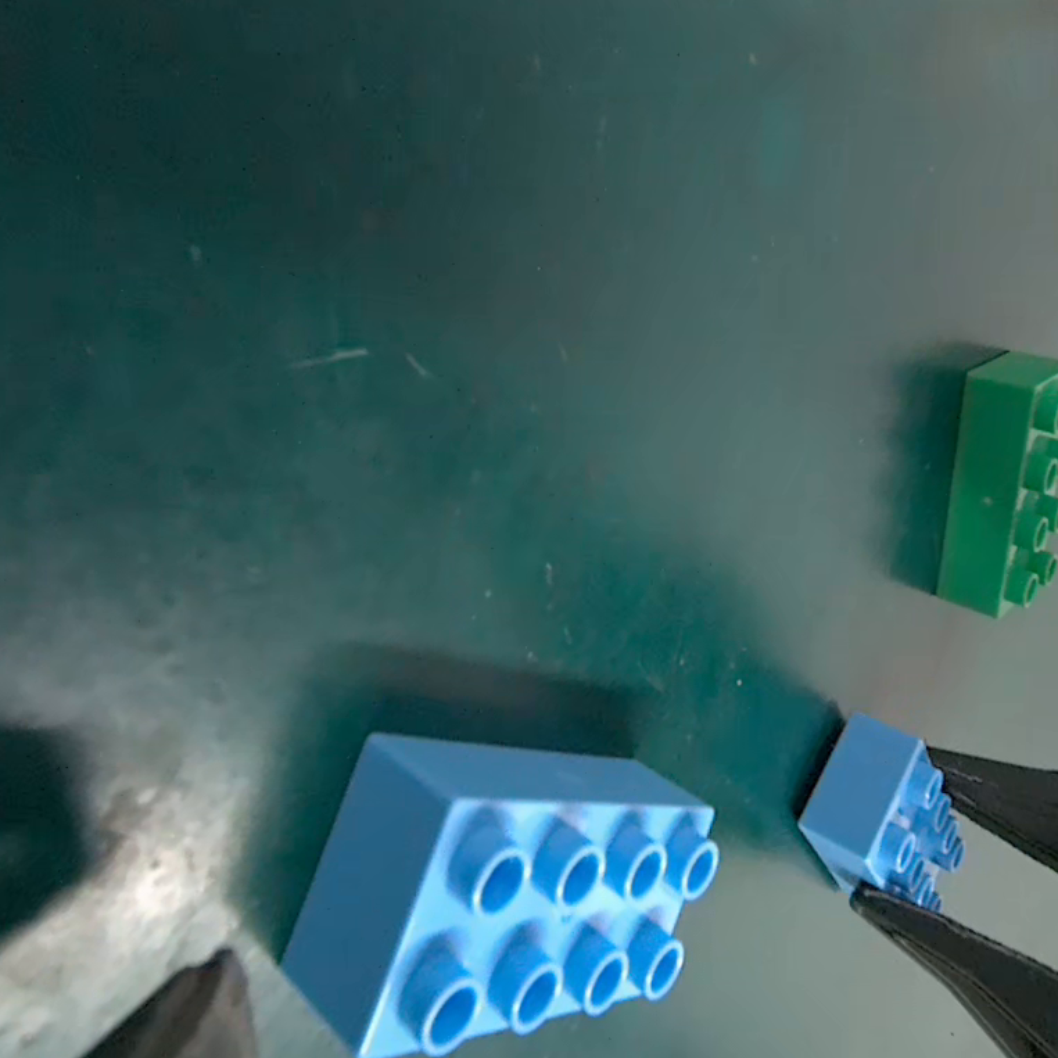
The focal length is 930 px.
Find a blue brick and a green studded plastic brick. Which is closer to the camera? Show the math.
Blue brick: pixel (509, 872), depth: about 11.8 cm
Green studded plastic brick: pixel (1026, 394), depth: about 23.0 cm
Compare the depths: 11.8 < 23.0
Closer to the camera: blue brick
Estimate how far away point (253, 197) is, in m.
0.092
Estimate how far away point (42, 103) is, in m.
0.077
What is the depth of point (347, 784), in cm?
11.8
